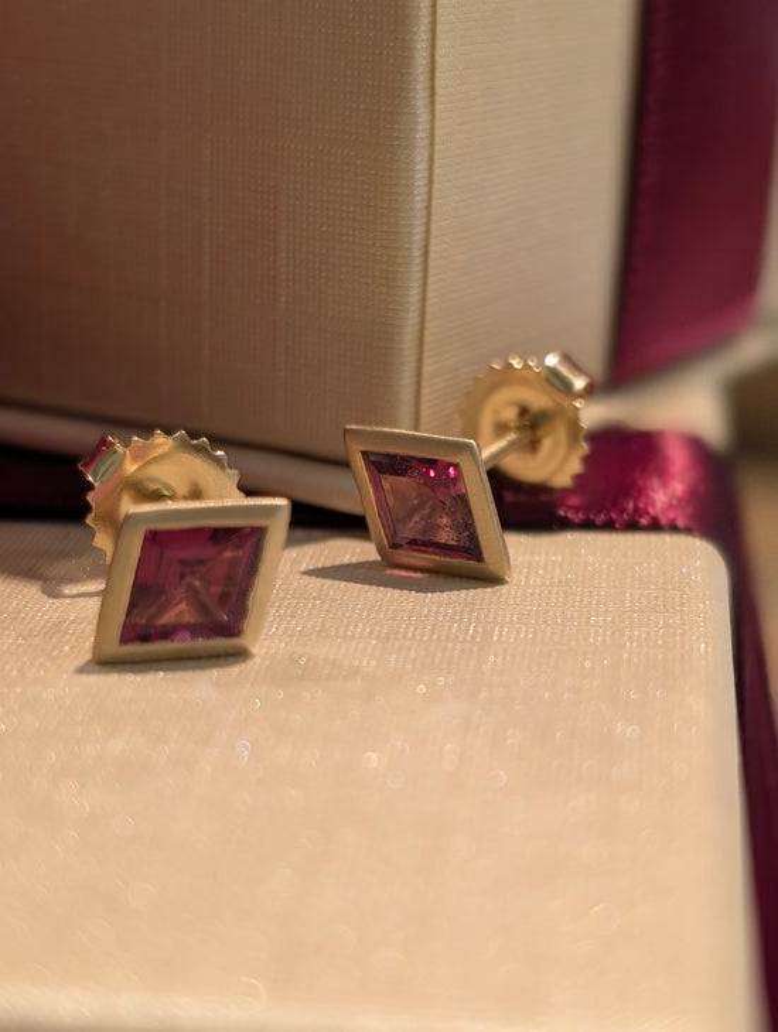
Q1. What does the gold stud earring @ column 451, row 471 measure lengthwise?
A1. 0.5 inches

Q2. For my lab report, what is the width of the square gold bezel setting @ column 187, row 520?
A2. 0.3 inches

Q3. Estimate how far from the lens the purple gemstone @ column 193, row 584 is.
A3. 4.2 inches

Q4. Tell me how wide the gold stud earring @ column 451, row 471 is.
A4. 0.3 inches

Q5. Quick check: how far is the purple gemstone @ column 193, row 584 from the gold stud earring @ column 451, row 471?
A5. 0.6 inches

